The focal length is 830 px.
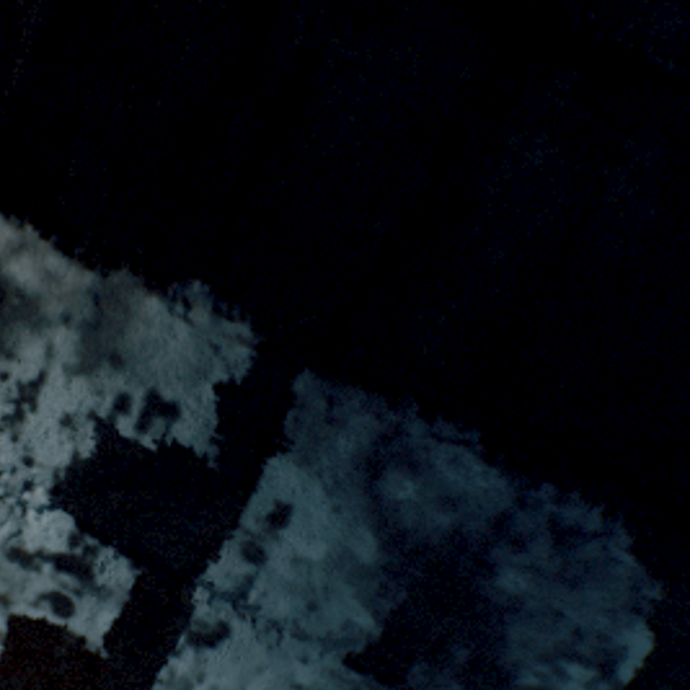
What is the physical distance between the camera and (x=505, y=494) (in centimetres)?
88

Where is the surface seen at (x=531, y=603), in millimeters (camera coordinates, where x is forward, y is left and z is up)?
(911, -193, -282)

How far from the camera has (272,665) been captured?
0.96m

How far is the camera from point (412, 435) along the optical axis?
873 mm

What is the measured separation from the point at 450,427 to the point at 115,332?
36cm

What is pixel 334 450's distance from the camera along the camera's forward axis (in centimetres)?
88

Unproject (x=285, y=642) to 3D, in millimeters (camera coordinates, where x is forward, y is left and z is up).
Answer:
(952, 72, -356)

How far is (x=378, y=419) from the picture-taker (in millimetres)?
871

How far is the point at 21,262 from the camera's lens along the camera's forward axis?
2.81ft

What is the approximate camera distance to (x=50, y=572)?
3.14 ft

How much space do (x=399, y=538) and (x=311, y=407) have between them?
18 cm

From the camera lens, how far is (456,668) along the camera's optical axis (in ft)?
3.08

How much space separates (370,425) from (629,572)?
0.30 meters

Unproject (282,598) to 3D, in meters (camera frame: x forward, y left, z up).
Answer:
(0.94, 0.07, -0.30)

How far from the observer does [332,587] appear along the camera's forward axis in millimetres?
927
